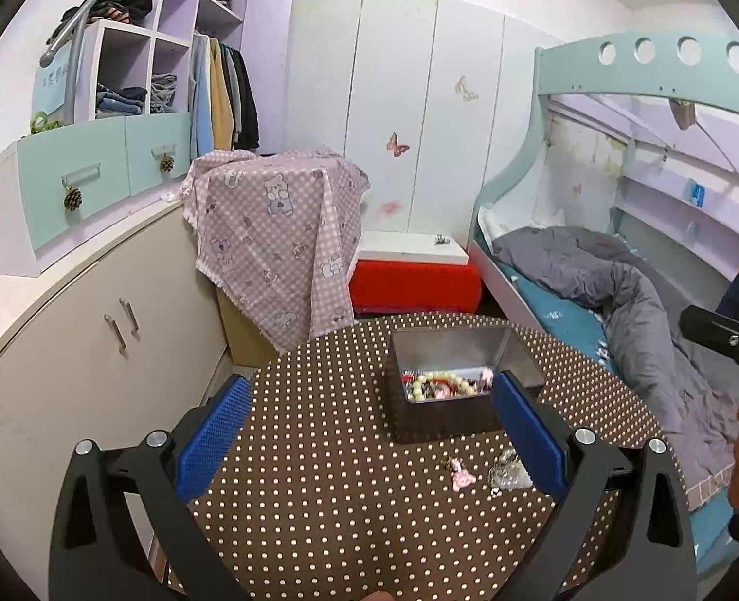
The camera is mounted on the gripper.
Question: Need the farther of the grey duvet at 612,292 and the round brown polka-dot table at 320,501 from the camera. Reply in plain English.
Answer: The grey duvet, I'd say.

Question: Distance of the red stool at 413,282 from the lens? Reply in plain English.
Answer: The red stool at 413,282 sits about 145.1 cm away.

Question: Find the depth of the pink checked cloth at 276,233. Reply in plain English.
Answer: Depth: 89.7 cm.

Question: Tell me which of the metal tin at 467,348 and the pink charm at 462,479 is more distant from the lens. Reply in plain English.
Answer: That's the metal tin.

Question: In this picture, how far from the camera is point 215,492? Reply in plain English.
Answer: Looks like 19.0 cm.

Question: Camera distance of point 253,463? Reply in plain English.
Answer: I'd say 22.3 cm.

